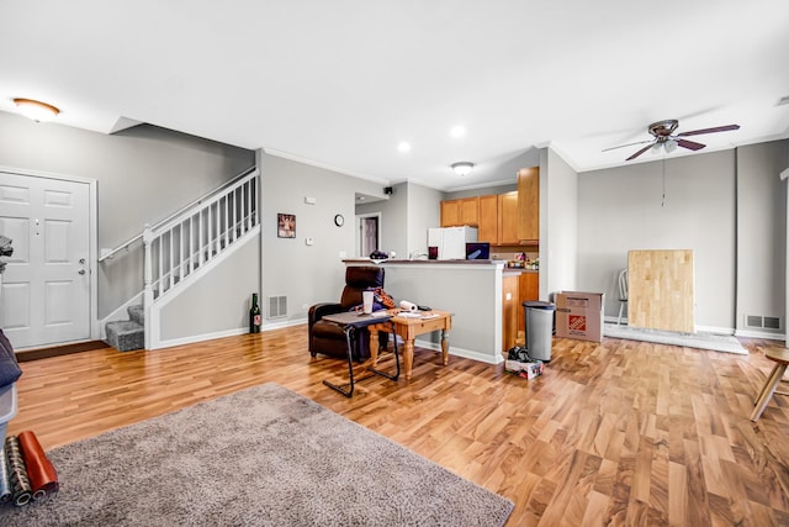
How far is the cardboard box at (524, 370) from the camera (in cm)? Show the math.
Edge pixels: (504, 368), (542, 370)
Physical size ≈ 36.6 cm
Apparent size = √((542 - 504)² + (370 - 368)²) = 38 px
Focal length ≈ 330 px
Depth = focal length × physical size / apparent size = 330 × 36.6 / 38 = 317.8 cm
